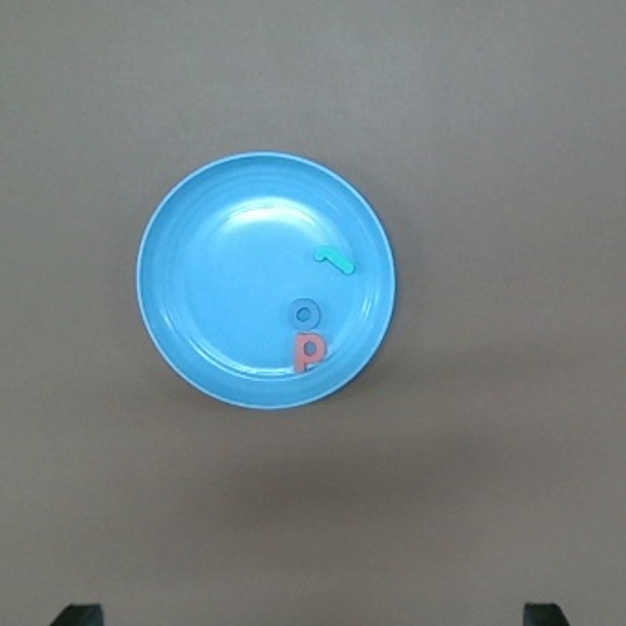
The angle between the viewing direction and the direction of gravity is 8°.
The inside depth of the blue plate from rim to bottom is 1.8 cm.
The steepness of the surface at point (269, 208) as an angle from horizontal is 2°.
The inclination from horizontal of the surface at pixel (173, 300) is 26°.
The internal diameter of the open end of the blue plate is 18.5 cm.
